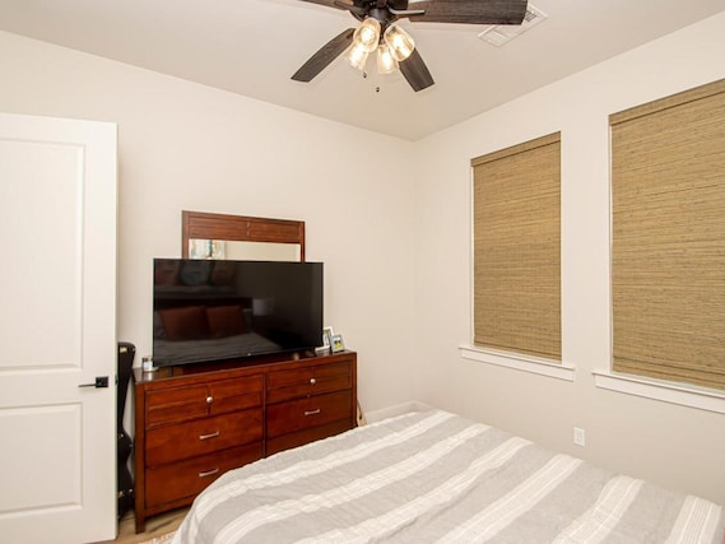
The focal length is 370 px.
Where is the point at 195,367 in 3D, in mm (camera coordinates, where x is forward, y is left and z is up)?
(2556, 1142, -656)

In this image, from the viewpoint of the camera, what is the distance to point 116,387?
2191mm

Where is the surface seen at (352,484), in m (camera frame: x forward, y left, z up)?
(1.41, 0.04, -0.81)

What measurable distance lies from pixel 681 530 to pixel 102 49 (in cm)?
367

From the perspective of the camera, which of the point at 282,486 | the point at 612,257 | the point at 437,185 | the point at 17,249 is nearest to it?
the point at 282,486

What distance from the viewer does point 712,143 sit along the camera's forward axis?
2.02 m

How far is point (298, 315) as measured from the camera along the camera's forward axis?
2956 mm

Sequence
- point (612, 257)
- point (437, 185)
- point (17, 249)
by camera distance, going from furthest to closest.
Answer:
point (437, 185) → point (612, 257) → point (17, 249)

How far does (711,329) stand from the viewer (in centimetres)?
200

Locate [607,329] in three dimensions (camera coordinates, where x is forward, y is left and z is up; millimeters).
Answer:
(2420, -1617, -379)

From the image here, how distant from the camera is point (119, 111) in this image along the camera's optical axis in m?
2.52

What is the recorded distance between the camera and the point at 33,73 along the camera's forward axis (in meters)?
2.30

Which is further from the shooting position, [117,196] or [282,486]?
[117,196]

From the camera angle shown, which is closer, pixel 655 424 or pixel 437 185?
pixel 655 424

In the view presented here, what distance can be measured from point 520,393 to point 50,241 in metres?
3.28

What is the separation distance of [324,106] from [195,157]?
3.71 ft

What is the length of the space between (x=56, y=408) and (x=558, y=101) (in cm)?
373

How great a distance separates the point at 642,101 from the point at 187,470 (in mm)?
3638

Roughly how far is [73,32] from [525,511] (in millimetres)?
3324

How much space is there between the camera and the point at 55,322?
2035 mm

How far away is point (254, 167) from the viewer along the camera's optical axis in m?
3.06

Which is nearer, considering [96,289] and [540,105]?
[96,289]

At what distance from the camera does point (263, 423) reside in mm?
2585
